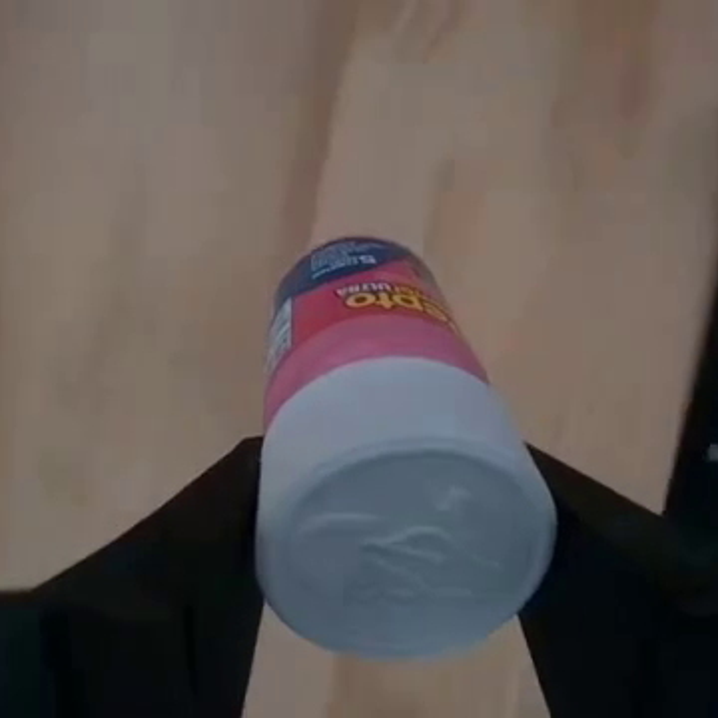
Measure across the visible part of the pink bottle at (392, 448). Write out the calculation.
Real span: about 3.5 cm
Endpoints: (263, 441), (532, 457)
Span in pixels = sqrt((532 - 263)^2 + (457 - 441)^2) = 269 px
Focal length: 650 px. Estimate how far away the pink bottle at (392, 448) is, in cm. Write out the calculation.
Distance = focal length * real span / span in pixels = 650 * 3.5 / 269 = 8.5 cm
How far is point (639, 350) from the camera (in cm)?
30.3
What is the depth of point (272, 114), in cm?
24.7
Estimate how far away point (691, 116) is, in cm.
29.8
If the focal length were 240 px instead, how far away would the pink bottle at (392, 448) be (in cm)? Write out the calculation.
Distance = focal length * real span / span in pixels = 240 * 3.5 / 269 = 3.1 cm
